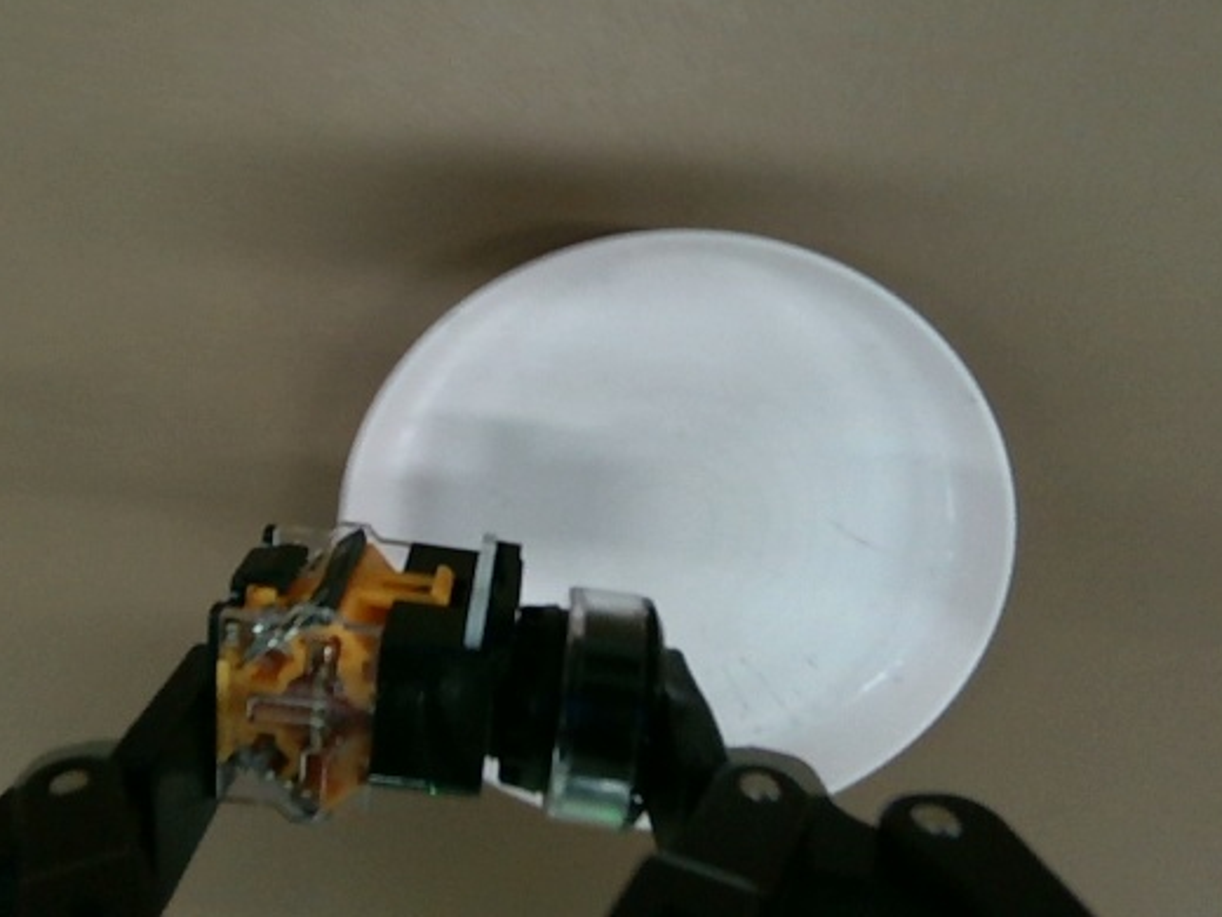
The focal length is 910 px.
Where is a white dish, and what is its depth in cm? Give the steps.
Position in the image: (710, 424)
Edges: (455, 310), (995, 625)
Span in pixels = √((995 - 455)² + (625 - 310)²) = 625 px
Real span ≈ 17.2 cm
Depth = focal length · real span / span in pixels = 910 · 17.2 / 625 = 25.0 cm
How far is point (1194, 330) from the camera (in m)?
0.24
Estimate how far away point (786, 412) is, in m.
0.26
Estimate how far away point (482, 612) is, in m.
0.14
